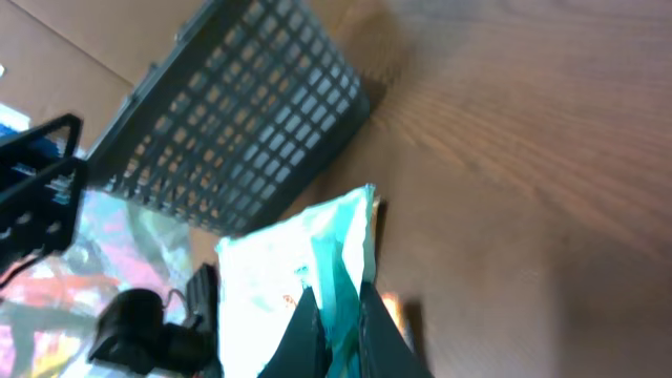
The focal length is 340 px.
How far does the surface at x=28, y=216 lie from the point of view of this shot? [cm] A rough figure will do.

The camera is 27 centimetres from the surface at x=28, y=216.

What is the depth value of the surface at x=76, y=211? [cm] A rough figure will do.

Somewhere near 29 centimetres.

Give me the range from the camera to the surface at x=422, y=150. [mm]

I'd say 426 millimetres.

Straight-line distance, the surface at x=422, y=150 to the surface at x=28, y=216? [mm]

Straight line: 395 millimetres.

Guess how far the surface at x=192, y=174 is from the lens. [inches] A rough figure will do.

It's 19 inches away.

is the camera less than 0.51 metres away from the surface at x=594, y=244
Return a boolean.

True

